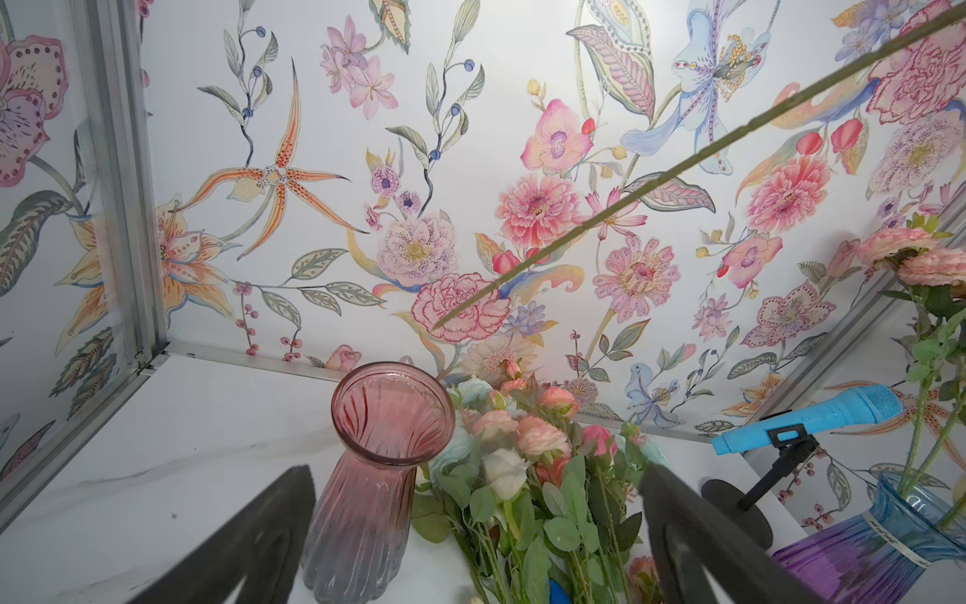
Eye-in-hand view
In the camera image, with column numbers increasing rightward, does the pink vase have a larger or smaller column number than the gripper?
smaller
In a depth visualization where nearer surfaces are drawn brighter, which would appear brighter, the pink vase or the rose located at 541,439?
the pink vase
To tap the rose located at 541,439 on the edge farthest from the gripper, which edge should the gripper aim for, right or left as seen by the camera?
right
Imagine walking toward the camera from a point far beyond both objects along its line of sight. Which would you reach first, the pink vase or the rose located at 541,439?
the rose
